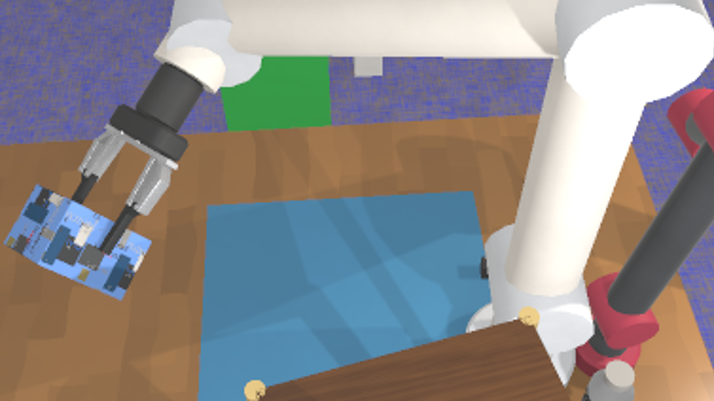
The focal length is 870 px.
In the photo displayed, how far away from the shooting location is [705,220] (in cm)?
85.1

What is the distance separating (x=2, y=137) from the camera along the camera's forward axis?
237.3 cm

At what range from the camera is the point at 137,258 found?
89.7 centimetres

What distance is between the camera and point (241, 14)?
83.1 centimetres

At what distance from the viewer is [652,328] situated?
1004 millimetres

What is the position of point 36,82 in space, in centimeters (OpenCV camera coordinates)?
(-95.2, -35.1, 249.6)

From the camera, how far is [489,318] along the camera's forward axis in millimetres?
1102

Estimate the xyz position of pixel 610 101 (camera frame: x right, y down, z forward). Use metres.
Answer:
(0.184, -0.074, 0.645)

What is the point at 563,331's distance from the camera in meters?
0.936

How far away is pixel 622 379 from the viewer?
0.960 meters
